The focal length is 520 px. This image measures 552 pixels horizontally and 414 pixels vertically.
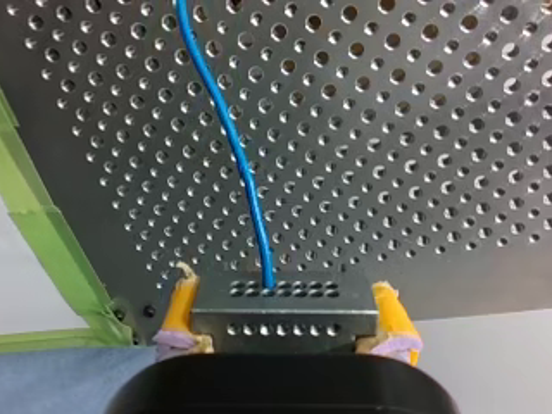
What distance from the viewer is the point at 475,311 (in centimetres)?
39.2

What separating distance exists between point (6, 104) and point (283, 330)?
1.018 feet

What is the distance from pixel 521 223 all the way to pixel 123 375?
419mm

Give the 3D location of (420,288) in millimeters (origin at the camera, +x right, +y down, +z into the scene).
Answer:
(108, 61, 387)

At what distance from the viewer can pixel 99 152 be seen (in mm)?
358

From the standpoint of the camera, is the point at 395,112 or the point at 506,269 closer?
the point at 395,112

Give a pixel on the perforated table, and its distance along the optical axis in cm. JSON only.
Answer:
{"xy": [470, 130], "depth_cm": 31.3}

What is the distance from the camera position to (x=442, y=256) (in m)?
0.37

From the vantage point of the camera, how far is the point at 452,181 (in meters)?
0.33

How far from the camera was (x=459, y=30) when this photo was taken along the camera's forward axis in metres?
0.28

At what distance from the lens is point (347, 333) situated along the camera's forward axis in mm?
114

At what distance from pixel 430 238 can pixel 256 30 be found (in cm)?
18.1

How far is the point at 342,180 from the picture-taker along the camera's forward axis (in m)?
0.34

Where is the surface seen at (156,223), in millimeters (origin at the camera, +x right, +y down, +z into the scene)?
(-89, 12, 387)

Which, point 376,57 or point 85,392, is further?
point 85,392

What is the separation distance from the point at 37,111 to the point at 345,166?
20.7 cm

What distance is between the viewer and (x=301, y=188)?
13.85 inches

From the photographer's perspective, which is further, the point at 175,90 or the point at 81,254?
the point at 81,254
